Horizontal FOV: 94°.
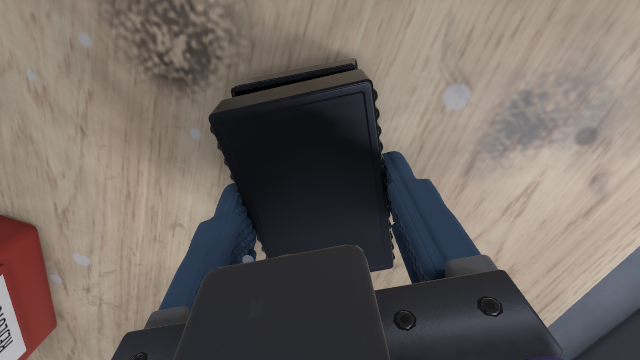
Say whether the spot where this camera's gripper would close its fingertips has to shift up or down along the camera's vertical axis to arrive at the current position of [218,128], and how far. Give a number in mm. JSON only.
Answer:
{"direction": "up", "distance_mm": 26}

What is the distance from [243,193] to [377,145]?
0.211ft

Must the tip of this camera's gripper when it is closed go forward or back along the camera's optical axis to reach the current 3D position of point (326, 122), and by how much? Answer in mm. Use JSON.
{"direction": "back", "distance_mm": 36}

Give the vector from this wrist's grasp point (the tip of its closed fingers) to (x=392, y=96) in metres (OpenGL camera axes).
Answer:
(0.043, 0.053, -0.012)

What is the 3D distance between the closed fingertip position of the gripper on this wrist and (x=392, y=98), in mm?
69

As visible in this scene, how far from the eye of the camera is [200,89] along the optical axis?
17.9 centimetres

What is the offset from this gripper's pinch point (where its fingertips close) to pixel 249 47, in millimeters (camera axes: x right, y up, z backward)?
(-37, 79, -8)

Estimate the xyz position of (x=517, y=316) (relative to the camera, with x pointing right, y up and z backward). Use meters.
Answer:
(0.039, -0.027, -0.059)

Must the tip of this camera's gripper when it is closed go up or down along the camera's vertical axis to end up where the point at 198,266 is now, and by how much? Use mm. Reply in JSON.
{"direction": "down", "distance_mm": 25}

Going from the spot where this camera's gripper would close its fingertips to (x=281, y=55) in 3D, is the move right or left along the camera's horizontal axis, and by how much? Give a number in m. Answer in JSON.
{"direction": "left", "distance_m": 0.019}

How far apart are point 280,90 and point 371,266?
0.106 metres

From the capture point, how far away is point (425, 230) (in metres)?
0.098

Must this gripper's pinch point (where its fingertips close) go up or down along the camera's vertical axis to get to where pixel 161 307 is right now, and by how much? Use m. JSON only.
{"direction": "down", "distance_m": 0.035}

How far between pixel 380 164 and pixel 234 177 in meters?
0.065

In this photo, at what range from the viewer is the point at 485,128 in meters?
0.173

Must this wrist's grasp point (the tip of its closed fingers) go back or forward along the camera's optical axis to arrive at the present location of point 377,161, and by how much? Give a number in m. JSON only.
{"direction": "back", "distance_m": 0.026}

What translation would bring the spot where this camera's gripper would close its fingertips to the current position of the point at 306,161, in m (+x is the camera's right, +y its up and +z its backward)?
(-0.004, 0.013, 0.027)

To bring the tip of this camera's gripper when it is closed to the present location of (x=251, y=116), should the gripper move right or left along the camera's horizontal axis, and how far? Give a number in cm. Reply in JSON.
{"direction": "left", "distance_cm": 2.5}

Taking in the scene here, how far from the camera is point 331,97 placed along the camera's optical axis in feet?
0.382

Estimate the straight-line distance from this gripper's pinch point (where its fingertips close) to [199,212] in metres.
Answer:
0.113
